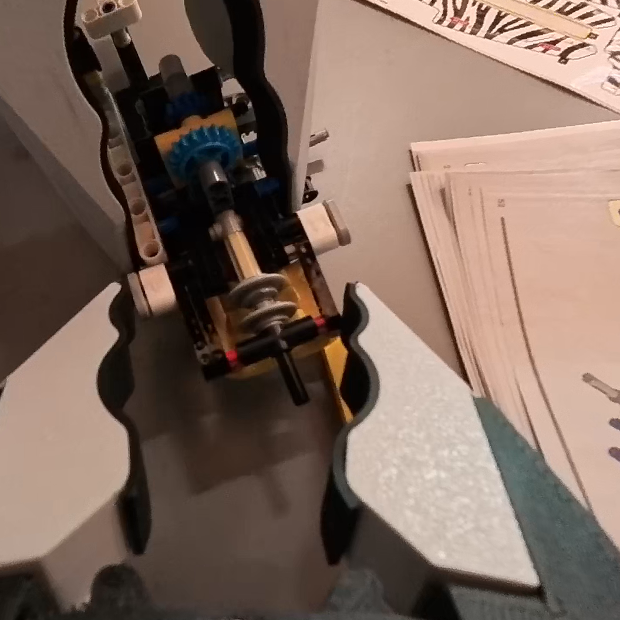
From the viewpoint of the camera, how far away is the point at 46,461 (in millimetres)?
69

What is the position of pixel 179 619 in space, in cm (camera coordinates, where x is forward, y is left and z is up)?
(5.0, 1.5, -3.5)

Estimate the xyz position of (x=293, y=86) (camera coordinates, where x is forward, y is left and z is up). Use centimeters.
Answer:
(13.4, 0.7, 6.1)

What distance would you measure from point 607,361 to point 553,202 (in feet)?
0.214

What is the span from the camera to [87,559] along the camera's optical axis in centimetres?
6.1

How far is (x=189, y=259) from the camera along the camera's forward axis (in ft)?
0.461

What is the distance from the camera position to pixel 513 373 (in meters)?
0.169

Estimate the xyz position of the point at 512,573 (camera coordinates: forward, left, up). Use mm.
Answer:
(65, -25, -34)

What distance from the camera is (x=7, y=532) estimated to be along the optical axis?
5.8 cm

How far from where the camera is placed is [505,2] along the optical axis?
0.245m

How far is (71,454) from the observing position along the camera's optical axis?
0.070 meters

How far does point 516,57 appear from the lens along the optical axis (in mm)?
231

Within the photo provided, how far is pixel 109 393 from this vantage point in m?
0.090
